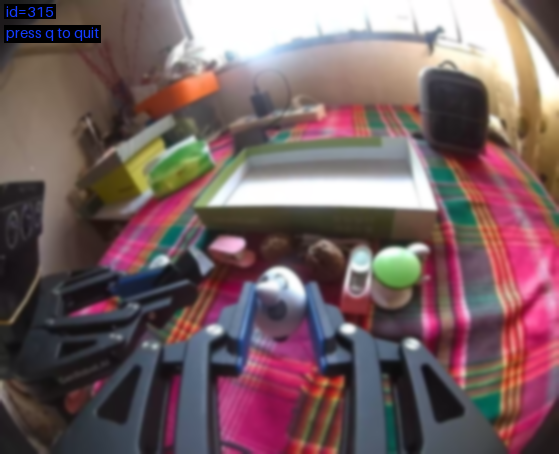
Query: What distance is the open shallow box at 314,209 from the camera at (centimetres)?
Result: The camera is 17.3 centimetres from the open shallow box at 314,209.
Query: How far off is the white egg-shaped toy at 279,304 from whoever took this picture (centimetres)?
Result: The depth is 10.6 centimetres.
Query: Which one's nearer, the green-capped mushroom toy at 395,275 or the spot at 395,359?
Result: The spot at 395,359, I think.
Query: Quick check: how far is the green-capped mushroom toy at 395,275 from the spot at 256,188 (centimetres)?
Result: Approximately 21.5 centimetres.
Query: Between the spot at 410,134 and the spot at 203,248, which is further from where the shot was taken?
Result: I'd go with the spot at 410,134.
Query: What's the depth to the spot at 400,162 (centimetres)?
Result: 24.2 centimetres or so.
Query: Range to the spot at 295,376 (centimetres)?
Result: The depth is 11.7 centimetres.
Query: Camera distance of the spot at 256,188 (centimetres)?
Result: The depth is 28.5 centimetres.
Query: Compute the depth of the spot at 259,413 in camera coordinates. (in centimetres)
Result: 10.3 centimetres, roughly.
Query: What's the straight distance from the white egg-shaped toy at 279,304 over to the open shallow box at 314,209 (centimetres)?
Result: Roughly 9.2 centimetres in a straight line.
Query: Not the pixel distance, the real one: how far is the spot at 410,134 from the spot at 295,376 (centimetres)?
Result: Roughly 39.9 centimetres in a straight line.
